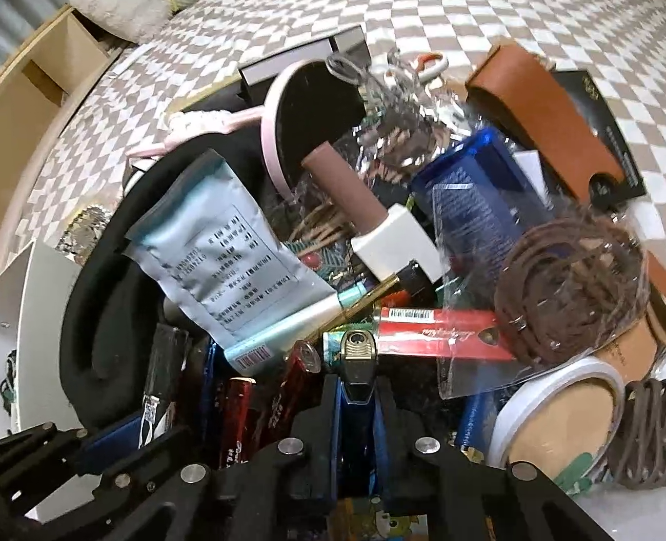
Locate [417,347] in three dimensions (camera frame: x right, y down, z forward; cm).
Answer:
(3.4, 3.0, 12.0)

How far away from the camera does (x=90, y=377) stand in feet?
0.46

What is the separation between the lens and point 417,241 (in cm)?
14.0

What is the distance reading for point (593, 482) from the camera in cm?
10.1

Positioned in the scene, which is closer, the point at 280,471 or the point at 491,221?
the point at 280,471

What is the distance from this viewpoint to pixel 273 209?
0.524ft

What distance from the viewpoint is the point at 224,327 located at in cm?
15.5

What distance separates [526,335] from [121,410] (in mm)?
200

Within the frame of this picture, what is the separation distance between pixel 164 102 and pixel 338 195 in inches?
18.03

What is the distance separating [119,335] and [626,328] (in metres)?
0.28

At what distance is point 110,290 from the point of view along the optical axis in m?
0.16

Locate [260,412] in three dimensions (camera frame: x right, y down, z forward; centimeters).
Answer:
(-3.8, 7.0, 14.5)

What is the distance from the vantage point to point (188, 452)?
0.383ft

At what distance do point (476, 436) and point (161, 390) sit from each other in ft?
0.45

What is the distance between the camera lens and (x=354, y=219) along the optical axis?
0.14 meters

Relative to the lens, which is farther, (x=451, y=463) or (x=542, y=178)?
(x=542, y=178)

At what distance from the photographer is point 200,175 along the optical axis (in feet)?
0.41

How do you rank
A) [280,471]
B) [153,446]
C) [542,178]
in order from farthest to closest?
[542,178] > [153,446] > [280,471]

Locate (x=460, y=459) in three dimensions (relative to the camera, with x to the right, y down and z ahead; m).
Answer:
(0.032, 0.047, 0.064)

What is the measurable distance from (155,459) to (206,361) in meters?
0.07

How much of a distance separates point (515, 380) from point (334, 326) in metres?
0.08

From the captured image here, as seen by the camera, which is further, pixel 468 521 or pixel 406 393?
pixel 406 393

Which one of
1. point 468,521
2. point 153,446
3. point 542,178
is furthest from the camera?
point 542,178
